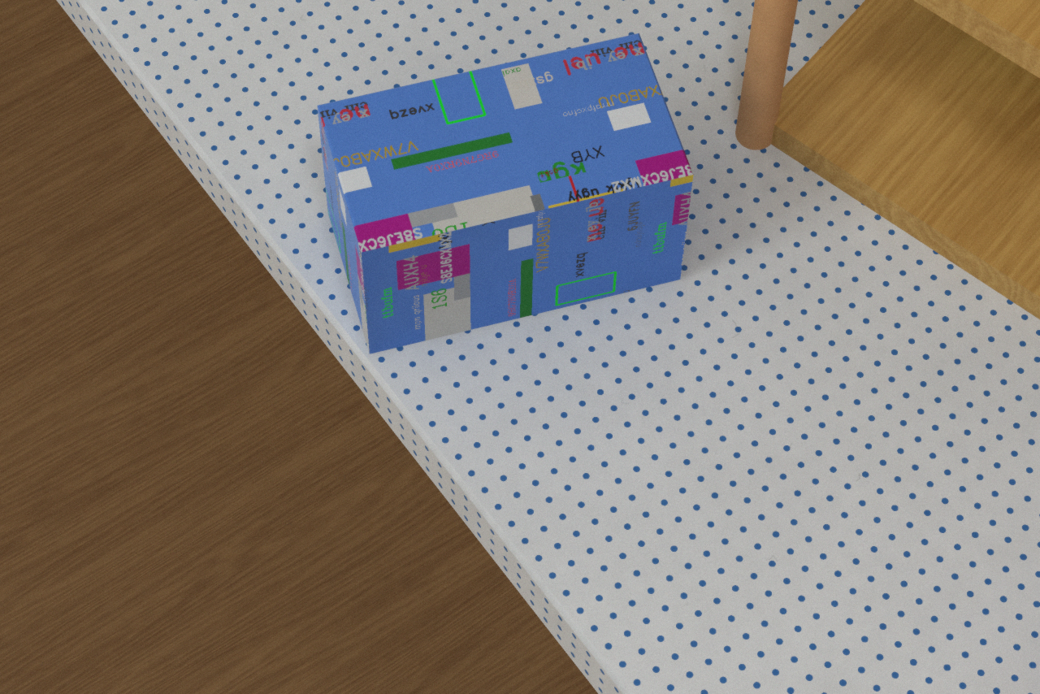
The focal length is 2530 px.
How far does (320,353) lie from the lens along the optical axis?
2.038 m

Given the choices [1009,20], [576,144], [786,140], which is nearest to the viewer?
[1009,20]

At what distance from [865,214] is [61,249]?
1.199m

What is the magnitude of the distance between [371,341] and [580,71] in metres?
0.129

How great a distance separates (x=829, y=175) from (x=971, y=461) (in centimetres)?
13.3

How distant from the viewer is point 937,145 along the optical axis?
3.289ft

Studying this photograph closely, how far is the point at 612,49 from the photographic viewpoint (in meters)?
0.949

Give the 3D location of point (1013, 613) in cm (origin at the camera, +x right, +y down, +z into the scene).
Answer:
(17.9, 9.7, 91.7)

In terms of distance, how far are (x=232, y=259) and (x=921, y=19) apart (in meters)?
1.124

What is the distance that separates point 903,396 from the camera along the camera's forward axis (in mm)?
961

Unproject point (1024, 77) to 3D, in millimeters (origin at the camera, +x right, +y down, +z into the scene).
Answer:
(203, -108, 1020)

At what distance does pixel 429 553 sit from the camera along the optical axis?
6.399 feet

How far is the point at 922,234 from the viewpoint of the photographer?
3.253 ft

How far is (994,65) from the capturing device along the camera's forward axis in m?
1.023

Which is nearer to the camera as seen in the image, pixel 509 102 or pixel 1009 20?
pixel 1009 20

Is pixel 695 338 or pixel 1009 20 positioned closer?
pixel 1009 20

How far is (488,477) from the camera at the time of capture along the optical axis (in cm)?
94.2
